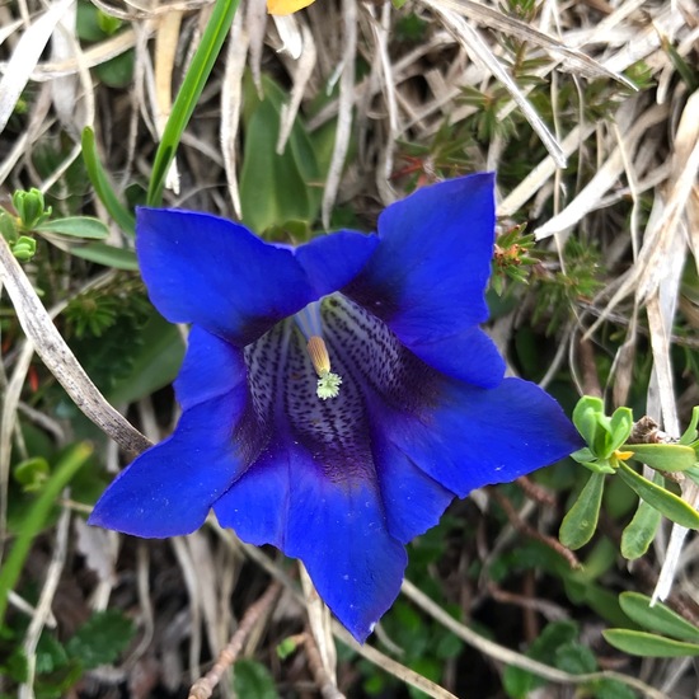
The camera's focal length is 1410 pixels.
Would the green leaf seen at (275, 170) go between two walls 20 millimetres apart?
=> Yes.
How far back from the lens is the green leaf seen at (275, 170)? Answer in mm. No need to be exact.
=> 167
